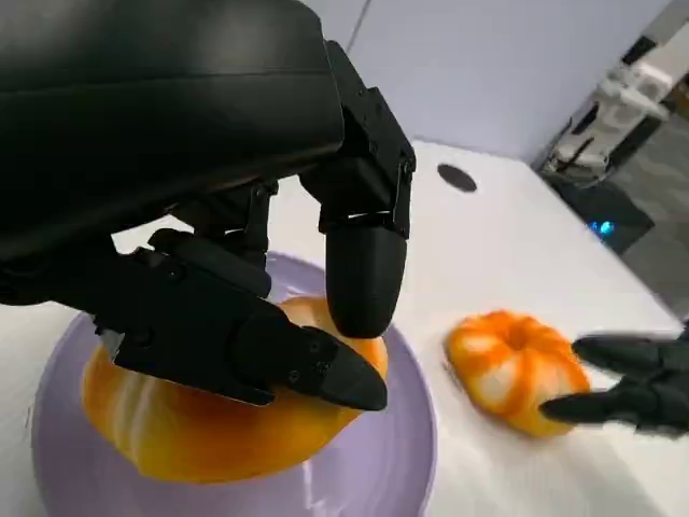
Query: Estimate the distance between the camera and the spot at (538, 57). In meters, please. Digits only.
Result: 0.501
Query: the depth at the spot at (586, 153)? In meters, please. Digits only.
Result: 1.824
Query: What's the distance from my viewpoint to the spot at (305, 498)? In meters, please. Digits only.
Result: 0.213
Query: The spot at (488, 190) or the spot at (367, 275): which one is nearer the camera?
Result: spot at (367, 275)
